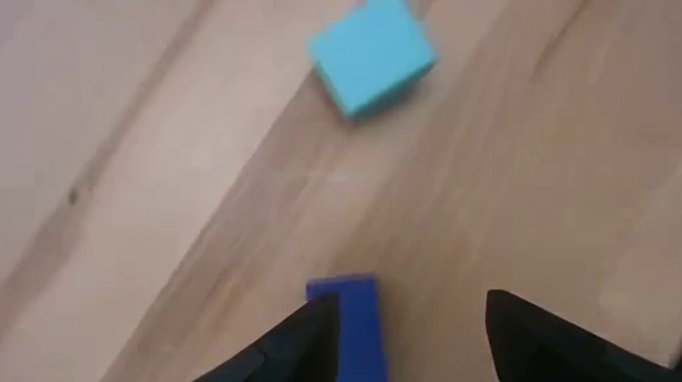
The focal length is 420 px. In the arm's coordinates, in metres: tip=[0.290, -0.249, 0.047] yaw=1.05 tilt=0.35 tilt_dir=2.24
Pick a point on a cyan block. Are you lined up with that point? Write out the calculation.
Cyan block: pixel (374, 53)
Spot straight below the gripper: (379, 286)
Error right in the image ≈ -0.005 m
Error up in the image ≈ 0.080 m
Image right, in the arm's axes = (cos(yaw), sin(yaw)) = (cos(1.05), sin(1.05)) = (0.498, 0.867)
Image up, in the arm's axes = (-sin(yaw), cos(yaw)) = (-0.867, 0.498)
Move = error right · image right + error up · image up = -0.005 · (0.498, 0.867) + 0.080 · (-0.867, 0.498) = (-0.072, 0.036) m
Goal = tip + move = (0.290, -0.249) + (-0.072, 0.036) = (0.218, -0.213) m
Length of the move = √((-0.072)² + 0.036²) = 0.080 m
Lined up (within 0.02 m)? 0.080 ≥ 0.02, so no
